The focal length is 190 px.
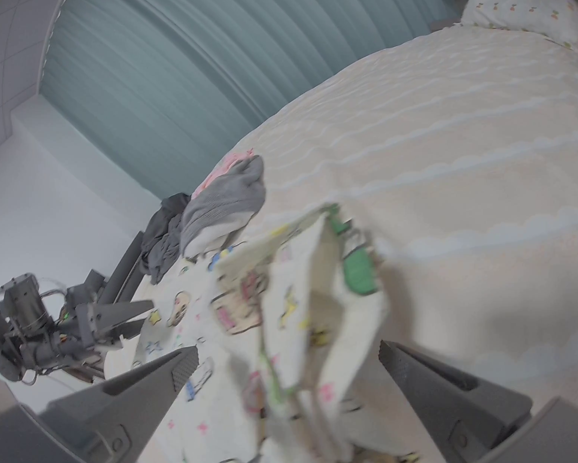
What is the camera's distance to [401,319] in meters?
0.095

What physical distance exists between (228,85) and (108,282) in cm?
215.2

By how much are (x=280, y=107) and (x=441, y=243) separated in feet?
4.950

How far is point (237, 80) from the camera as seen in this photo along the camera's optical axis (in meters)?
1.168

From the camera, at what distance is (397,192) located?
15.6 centimetres

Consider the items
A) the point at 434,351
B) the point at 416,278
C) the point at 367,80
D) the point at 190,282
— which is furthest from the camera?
the point at 367,80

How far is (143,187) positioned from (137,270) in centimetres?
108.4

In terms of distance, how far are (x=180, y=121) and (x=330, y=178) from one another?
179.3 centimetres

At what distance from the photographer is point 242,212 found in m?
0.302

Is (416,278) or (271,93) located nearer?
(416,278)

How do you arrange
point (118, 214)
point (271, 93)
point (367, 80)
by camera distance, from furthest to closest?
point (118, 214)
point (271, 93)
point (367, 80)

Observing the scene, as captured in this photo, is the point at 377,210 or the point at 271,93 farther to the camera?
the point at 271,93

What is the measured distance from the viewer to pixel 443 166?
0.459 ft

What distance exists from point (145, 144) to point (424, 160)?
233.1 centimetres

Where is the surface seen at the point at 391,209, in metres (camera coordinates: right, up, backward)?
(0.083, 0.019, -0.149)

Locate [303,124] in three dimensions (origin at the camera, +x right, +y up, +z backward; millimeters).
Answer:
(40, 286, -489)

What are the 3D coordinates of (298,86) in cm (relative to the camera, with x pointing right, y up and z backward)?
(7.2, 99.3, -117.6)

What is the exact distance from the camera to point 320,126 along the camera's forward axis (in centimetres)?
39.2

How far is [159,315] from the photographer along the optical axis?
210 millimetres

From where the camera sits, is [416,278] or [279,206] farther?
[279,206]

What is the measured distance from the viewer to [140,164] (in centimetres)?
182.3

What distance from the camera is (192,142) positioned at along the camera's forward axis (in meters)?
1.597

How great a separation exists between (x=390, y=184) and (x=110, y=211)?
9.026 feet
